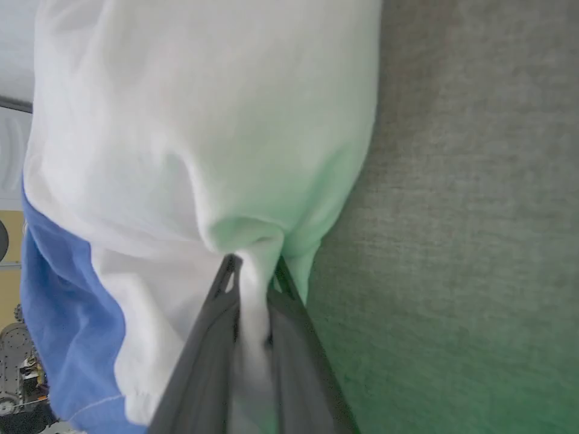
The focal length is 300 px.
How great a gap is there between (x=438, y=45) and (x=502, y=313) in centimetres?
6.7

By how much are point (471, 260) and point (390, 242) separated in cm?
2.0

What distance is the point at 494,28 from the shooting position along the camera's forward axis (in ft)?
0.236

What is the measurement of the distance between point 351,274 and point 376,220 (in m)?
0.019

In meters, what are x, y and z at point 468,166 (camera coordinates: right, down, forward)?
(0.042, -0.012, 0.075)

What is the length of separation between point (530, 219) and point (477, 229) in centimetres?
1.0

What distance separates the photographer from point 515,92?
0.070 metres

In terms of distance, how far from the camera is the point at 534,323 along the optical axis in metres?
0.070

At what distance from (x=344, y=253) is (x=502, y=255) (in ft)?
0.132

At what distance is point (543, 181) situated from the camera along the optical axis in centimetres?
6.8

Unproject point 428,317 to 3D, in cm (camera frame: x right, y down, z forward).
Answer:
(3.7, 2.7, 8.3)

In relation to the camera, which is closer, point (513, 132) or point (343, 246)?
point (513, 132)

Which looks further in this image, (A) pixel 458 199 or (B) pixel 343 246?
(B) pixel 343 246

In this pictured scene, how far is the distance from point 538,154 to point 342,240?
52 millimetres

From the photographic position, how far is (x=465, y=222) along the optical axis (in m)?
0.076

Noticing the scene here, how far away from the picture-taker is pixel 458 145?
76 millimetres

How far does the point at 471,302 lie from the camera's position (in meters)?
0.077

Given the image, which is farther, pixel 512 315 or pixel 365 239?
pixel 365 239

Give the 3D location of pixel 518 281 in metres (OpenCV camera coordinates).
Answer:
(0.050, 0.014, 0.070)

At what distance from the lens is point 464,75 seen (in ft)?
0.247

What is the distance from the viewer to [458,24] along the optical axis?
0.076 meters
